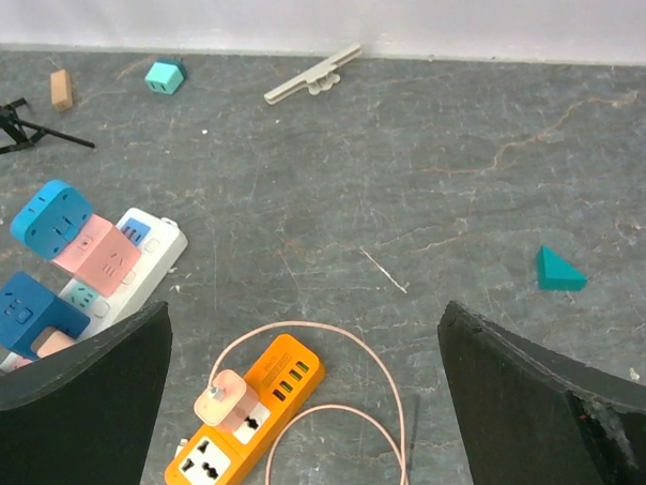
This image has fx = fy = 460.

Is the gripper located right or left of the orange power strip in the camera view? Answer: right
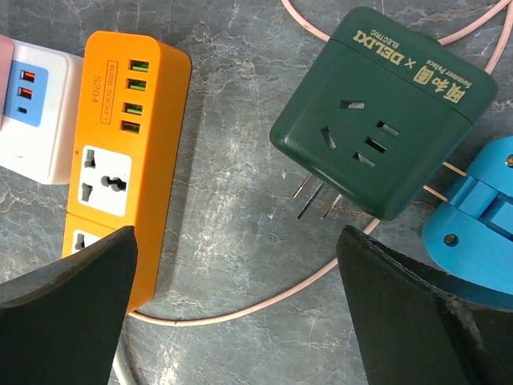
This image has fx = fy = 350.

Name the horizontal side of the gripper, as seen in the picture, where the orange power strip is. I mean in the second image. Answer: left
